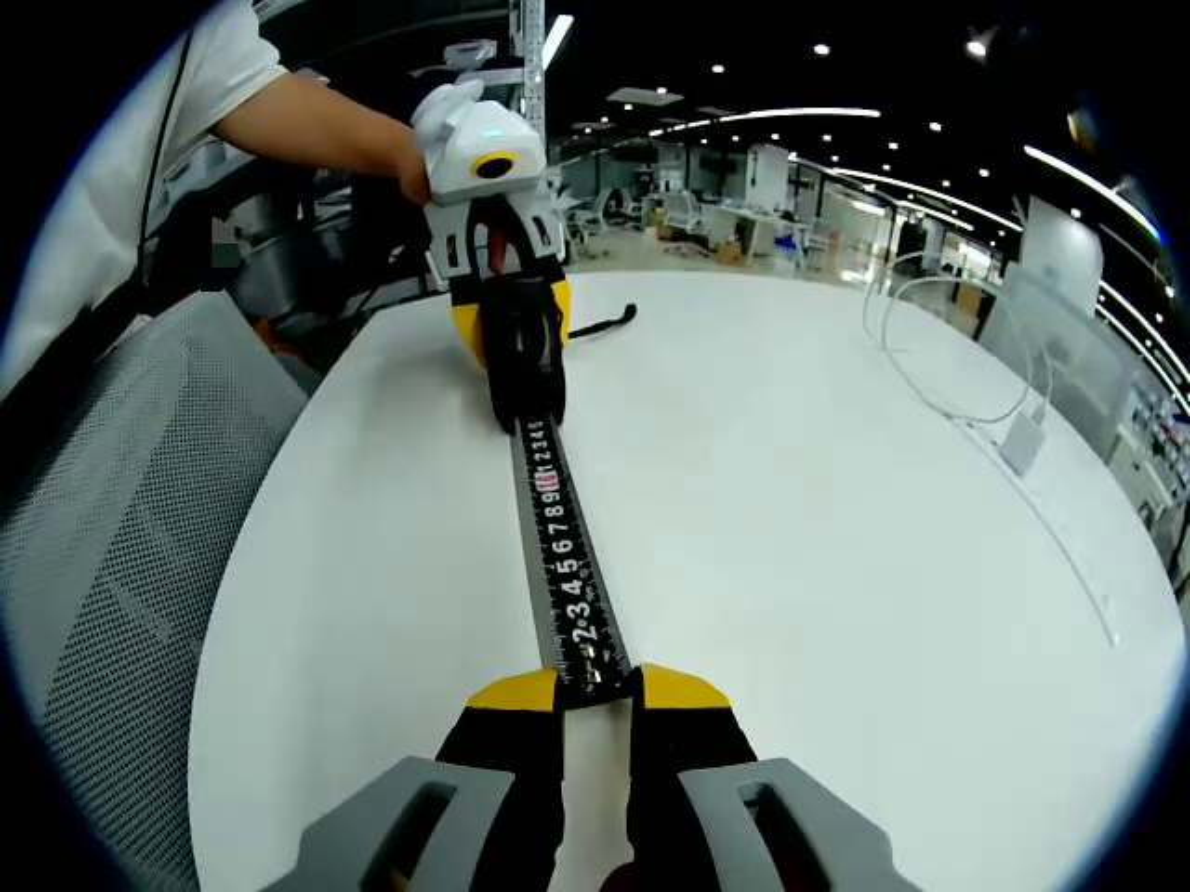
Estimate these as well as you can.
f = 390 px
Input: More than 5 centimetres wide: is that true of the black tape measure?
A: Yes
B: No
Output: B
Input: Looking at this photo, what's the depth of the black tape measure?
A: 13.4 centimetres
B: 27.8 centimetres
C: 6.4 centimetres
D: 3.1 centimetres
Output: A
